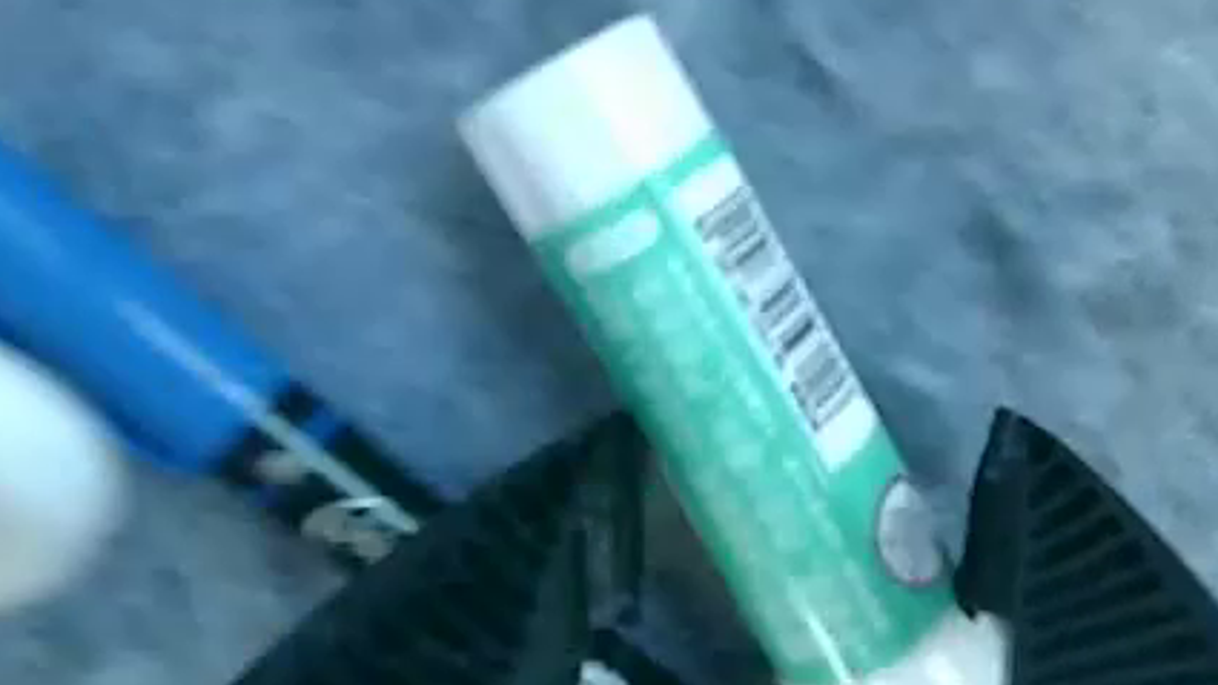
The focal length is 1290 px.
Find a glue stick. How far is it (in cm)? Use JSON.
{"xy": [603, 159], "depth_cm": 11.1}
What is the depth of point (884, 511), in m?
0.117
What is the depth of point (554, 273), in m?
0.116
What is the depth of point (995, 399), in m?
0.128
